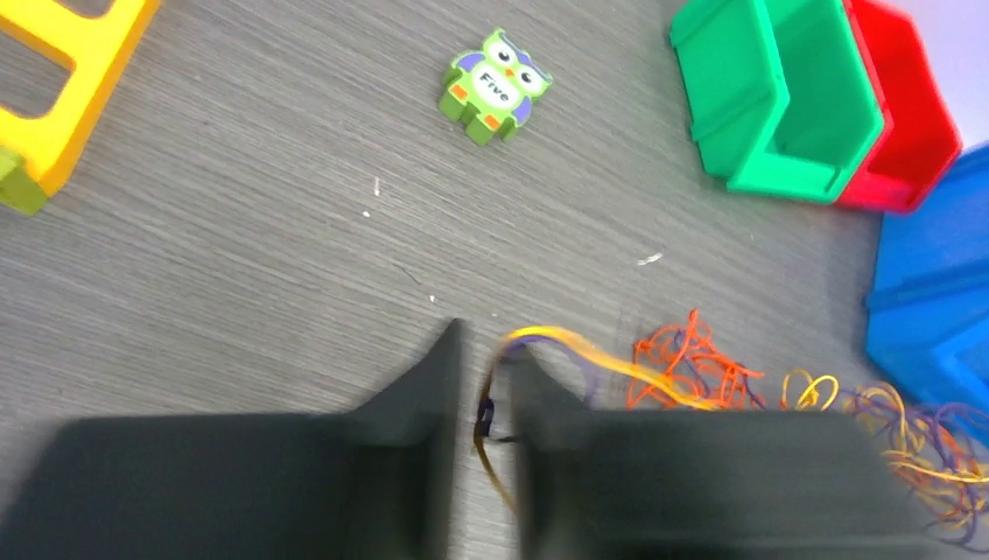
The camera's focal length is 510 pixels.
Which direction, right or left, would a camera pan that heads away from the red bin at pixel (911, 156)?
left
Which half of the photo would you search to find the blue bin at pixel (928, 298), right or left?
right
